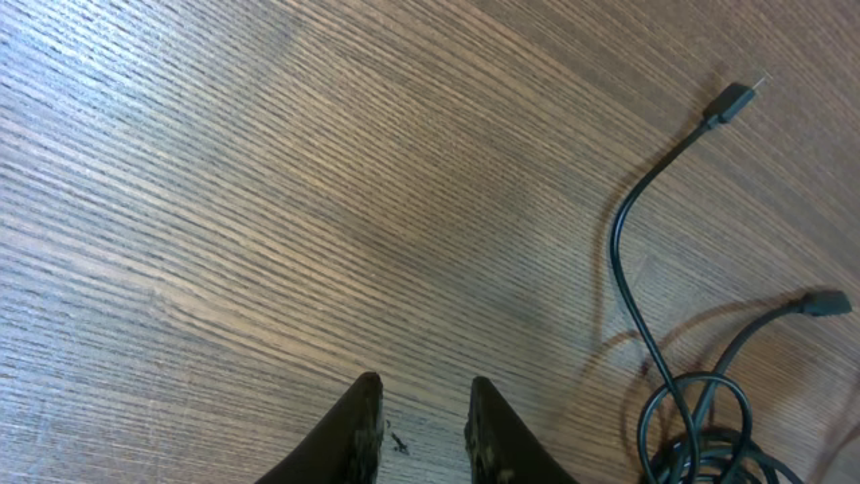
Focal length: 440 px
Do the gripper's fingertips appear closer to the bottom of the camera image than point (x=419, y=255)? Yes.
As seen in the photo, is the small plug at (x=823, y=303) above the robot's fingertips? Yes.
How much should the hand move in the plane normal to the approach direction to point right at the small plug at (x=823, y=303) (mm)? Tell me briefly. Go 205 mm right and 55 mm down.
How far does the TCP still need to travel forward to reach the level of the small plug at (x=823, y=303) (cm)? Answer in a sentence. Measured along the approach axis, the fingertips are short of the small plug at (x=823, y=303) by 11.8 cm.
